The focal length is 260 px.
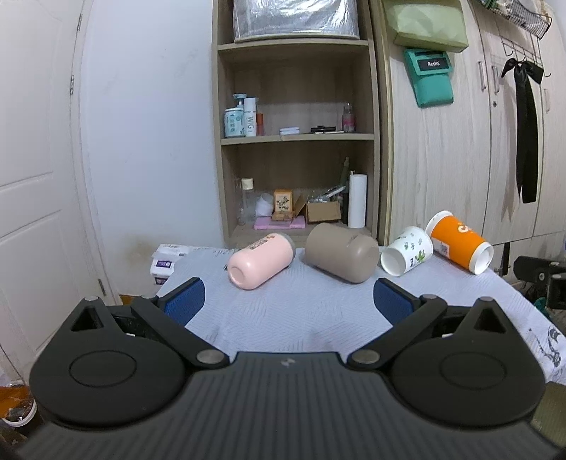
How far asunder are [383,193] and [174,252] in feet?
2.620

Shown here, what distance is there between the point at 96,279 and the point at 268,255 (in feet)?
4.320

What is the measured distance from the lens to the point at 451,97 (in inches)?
23.80

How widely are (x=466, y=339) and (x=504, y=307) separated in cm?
36.3

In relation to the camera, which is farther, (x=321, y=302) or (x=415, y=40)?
(x=415, y=40)

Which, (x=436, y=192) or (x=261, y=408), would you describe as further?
(x=436, y=192)

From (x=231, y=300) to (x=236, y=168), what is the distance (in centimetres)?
66.2

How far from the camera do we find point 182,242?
48.49 inches

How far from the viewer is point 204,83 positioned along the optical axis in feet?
3.313

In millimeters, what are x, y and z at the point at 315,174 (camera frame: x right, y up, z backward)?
(116, 178, -1044)

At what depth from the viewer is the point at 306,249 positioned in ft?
1.428

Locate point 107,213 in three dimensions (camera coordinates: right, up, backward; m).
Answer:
(-0.952, 0.030, -1.180)

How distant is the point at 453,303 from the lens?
0.315m

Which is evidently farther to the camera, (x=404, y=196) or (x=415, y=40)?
(x=404, y=196)

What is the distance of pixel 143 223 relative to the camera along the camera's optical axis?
1203mm

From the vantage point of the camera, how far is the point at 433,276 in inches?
15.34

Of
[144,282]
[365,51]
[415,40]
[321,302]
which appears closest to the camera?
[321,302]

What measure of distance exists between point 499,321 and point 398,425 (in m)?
0.059

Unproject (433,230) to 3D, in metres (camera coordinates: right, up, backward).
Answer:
(0.287, -0.022, -0.460)

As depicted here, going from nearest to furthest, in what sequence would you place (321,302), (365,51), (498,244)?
(321,302) → (365,51) → (498,244)

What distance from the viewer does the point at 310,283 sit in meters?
0.402

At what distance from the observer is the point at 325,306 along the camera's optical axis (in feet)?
1.129

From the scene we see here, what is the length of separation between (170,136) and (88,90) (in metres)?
0.611
